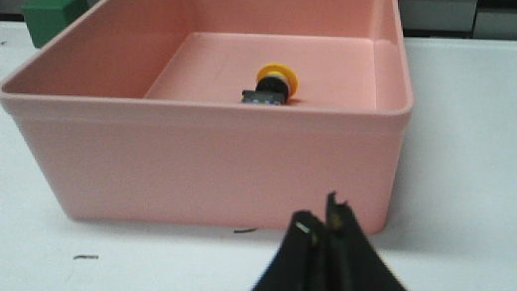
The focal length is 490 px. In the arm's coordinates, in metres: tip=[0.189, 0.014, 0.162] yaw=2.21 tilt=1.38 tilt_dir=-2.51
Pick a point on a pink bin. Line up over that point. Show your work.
Pink bin: pixel (131, 116)
Going straight down, the gripper lands: below the picture
Offset right in the picture ≈ -0.106 m
Offset up in the picture ≈ 0.150 m
Picture right, in the arm's axes = (cos(yaw), sin(yaw)) = (cos(2.21), sin(2.21)) = (-0.597, 0.803)
Picture up, in the arm's axes = (-sin(yaw), cos(yaw)) = (-0.803, -0.597)
Move = offset right * picture right + offset up * picture up = -0.106 * (-0.597, 0.803) + 0.150 * (-0.803, -0.597) = (-0.057, -0.175) m
Goal = tip + move = (0.189, 0.014) + (-0.057, -0.175) = (0.132, -0.161) m
Distance to move = sqrt((-0.057)^2 + (-0.175)^2) = 0.184 m
Already lined up (within 0.02 m)? 0.184 >= 0.02, so no
